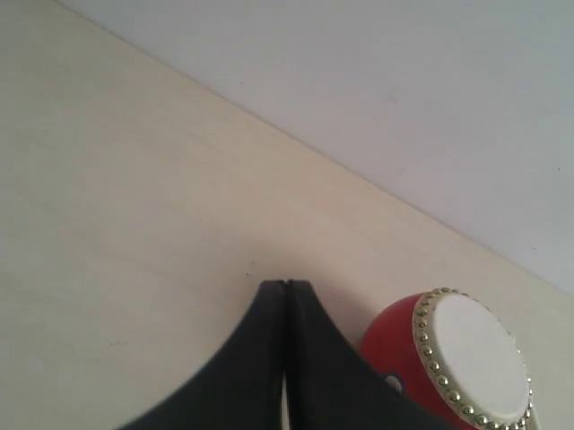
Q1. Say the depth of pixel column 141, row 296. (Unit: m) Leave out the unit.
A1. 0.370

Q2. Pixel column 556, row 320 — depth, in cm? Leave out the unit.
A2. 66.7

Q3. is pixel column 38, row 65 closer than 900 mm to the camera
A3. Yes

